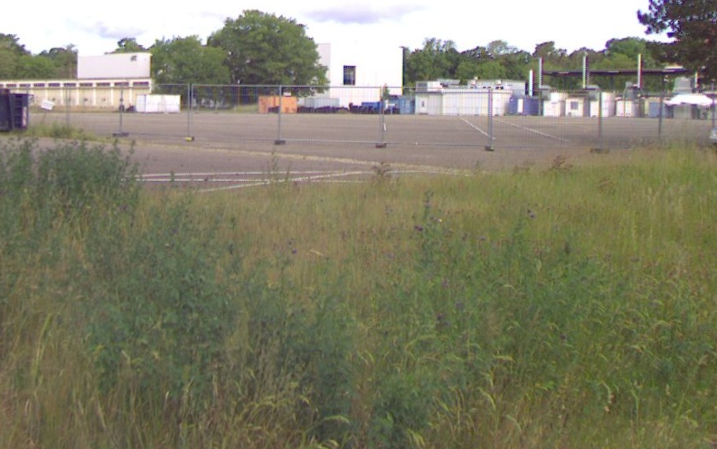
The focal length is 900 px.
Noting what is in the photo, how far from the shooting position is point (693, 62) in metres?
34.6

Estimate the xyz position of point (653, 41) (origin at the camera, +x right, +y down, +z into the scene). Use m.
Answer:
(10.94, -6.78, 35.68)

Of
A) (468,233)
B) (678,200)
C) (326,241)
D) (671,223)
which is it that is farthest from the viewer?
(678,200)

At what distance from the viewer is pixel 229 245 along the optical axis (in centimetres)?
705

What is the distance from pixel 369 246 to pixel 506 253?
1.06 m

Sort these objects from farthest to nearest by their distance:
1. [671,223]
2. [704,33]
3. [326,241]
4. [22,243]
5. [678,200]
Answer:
[704,33]
[678,200]
[671,223]
[326,241]
[22,243]

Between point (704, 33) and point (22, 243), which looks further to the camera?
point (704, 33)

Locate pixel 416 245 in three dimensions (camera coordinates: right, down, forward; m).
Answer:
(0.44, 0.15, 7.59)

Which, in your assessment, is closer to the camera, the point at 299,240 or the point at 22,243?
the point at 22,243

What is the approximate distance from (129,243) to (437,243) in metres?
2.37

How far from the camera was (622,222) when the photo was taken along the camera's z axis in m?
9.05

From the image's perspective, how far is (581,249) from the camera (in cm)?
765

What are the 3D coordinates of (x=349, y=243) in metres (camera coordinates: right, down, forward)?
(-0.09, 0.13, 6.74)

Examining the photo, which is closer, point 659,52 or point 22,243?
point 22,243

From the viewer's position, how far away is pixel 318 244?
7395 millimetres

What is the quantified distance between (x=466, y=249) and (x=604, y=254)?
108 centimetres

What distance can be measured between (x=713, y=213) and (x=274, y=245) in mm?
4776

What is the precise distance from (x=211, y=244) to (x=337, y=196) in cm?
297

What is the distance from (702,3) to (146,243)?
31664 millimetres

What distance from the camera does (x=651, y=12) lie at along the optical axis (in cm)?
3761

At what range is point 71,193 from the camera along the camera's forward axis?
663 centimetres

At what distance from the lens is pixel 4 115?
3274 cm

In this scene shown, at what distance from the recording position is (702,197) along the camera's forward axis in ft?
35.0
